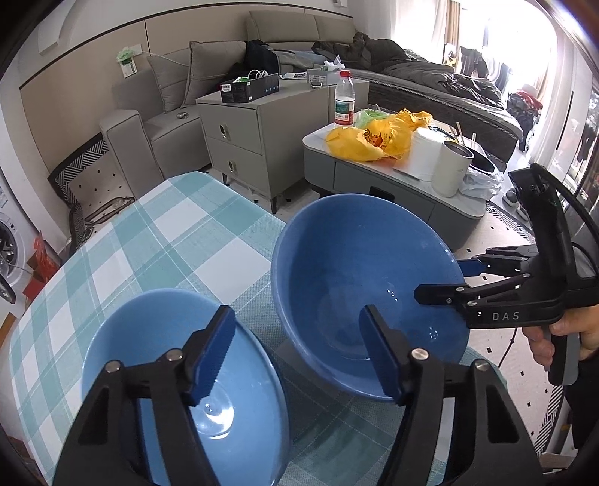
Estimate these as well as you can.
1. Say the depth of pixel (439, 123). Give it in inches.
Depth: 29.5 in.
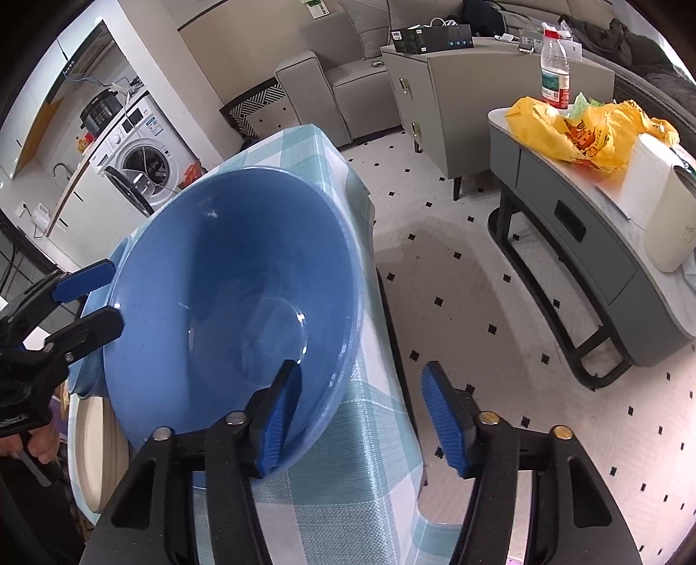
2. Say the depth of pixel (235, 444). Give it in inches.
Depth: 2.5 in.
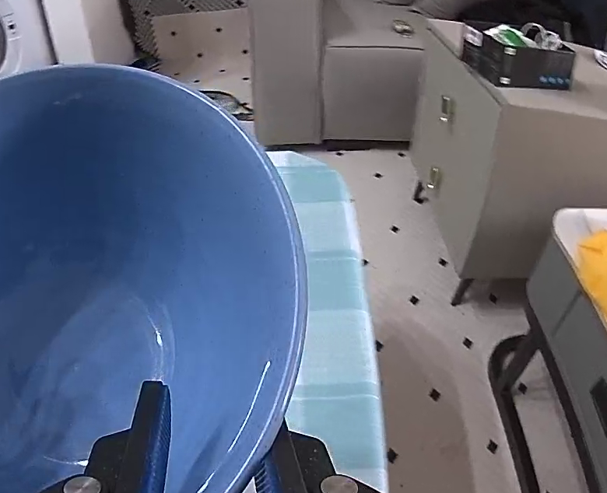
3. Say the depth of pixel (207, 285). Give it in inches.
Depth: 5.6 in.
